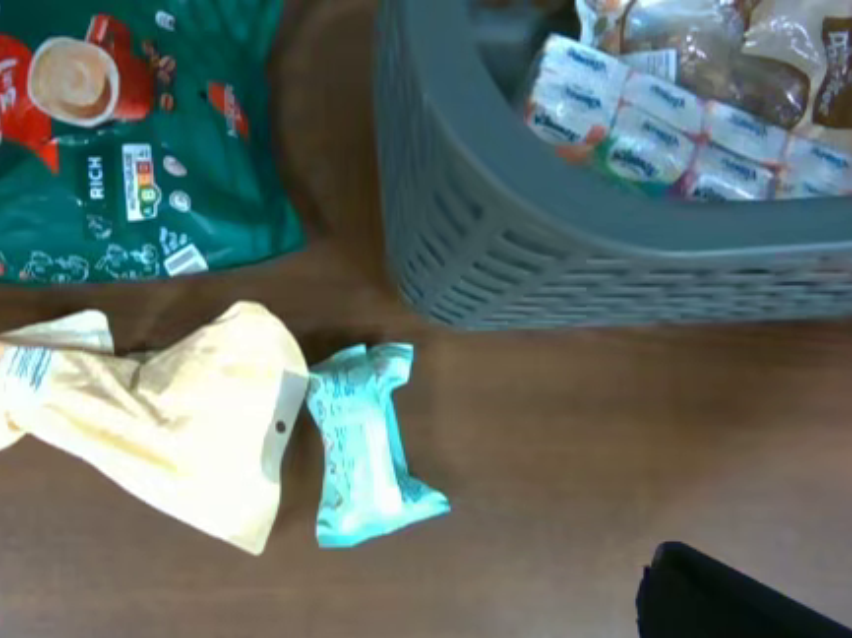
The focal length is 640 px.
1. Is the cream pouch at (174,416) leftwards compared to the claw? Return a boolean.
true
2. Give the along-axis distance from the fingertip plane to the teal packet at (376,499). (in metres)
0.230 metres
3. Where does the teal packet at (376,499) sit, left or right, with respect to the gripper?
right
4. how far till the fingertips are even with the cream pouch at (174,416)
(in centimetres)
25.7 centimetres
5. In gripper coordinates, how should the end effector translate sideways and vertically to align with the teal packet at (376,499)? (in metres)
0.023 metres to the right, then 0.169 metres down
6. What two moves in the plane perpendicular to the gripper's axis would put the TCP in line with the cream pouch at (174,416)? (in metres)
0.097 metres to the left, then 0.129 metres down
